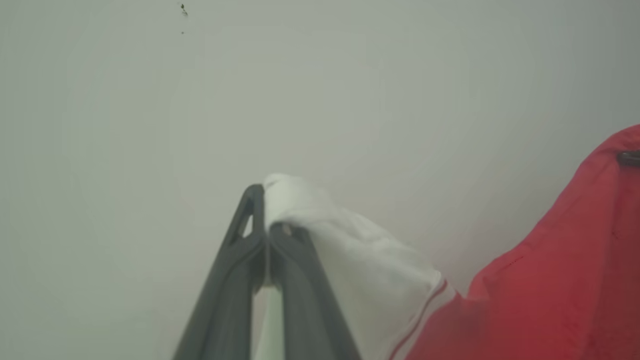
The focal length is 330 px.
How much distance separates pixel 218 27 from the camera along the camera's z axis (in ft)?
1.141

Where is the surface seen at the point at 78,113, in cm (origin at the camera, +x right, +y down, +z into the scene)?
(-25.6, -7.1, 31.2)

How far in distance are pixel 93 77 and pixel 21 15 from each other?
9.1 cm

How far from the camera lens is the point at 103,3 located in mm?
301

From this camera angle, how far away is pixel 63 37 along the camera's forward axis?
294mm

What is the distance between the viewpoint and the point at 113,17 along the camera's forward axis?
307 millimetres

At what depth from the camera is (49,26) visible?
288 millimetres

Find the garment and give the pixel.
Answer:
(554,315)

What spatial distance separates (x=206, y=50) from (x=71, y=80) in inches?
5.71

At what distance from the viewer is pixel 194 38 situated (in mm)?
340

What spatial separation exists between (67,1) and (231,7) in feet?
0.552

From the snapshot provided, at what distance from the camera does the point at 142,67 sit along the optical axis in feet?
1.075

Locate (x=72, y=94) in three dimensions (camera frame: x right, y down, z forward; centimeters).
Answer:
(-25.9, -9.0, 30.7)

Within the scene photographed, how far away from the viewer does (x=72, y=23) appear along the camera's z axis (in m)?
0.294

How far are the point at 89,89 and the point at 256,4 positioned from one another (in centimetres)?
20.5
